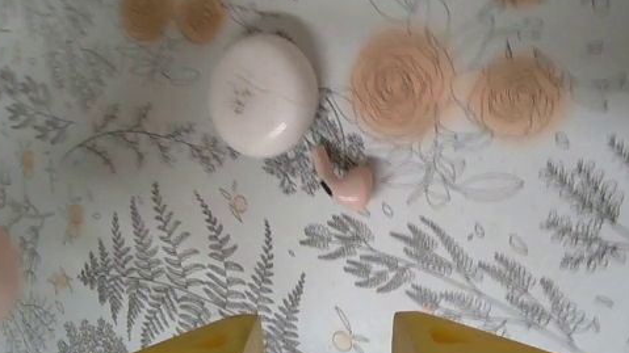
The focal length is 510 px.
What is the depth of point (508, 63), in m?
0.170
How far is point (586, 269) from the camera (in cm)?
15.9
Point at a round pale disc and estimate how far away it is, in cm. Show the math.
Position in the image: (264, 95)
Edges: (225, 142), (300, 48)
Apparent size = √((300 − 225)² + (142 − 48)²) = 120 px
Physical size ≈ 4.8 cm
Distance from the camera = focal length × physical size / apparent size = 510 × 4.8 / 120 = 20.4 cm
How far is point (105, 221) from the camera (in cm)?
28.3
